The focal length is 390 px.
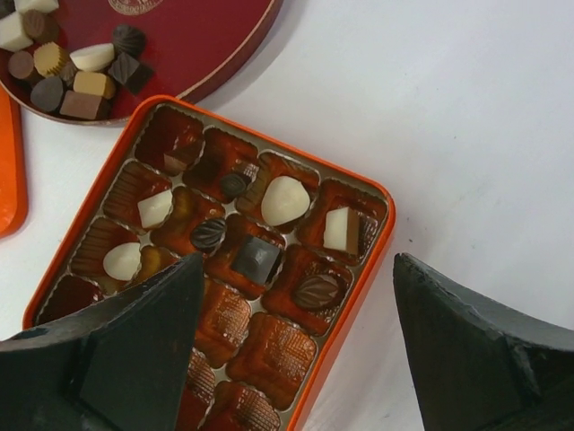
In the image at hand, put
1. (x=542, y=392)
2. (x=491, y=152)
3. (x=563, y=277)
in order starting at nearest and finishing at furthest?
(x=542, y=392) → (x=563, y=277) → (x=491, y=152)

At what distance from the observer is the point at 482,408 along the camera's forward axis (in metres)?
0.075

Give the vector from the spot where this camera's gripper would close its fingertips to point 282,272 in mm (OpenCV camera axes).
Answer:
(-6, 19, 100)

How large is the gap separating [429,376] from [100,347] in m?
0.084

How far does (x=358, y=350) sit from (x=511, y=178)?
15.0cm

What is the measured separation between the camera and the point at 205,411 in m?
0.231

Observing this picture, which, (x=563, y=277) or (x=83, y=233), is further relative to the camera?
(x=83, y=233)

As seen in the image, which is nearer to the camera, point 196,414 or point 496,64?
point 196,414

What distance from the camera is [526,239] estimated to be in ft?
0.774

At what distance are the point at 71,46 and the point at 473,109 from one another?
1.148 ft

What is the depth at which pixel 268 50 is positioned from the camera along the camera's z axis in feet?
1.020

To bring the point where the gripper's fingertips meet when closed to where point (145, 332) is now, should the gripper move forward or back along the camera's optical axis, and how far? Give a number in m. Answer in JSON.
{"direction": "back", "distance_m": 0.055}

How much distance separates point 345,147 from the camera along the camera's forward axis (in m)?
0.278

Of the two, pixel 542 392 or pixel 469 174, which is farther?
pixel 469 174

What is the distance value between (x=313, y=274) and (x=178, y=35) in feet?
0.771

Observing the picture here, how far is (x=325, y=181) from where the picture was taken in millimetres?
229

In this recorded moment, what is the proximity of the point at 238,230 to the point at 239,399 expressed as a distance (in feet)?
0.339

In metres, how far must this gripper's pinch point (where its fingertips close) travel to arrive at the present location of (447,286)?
0.061

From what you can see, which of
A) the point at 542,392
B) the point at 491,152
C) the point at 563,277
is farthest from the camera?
the point at 491,152

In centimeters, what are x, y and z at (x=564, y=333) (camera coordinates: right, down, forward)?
(5.4, 2.3, 7.3)

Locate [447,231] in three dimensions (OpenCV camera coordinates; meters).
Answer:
(0.105, 0.010, 0.249)

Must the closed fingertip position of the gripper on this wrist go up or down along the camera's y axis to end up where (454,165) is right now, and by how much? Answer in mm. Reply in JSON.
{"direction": "up", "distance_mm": 51}

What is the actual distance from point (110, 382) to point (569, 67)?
1.022ft

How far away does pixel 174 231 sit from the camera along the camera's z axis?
267mm

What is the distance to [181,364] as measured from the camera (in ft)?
0.397

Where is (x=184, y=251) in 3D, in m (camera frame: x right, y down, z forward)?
(-0.070, 0.025, 0.267)

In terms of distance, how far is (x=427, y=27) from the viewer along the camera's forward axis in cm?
28.1
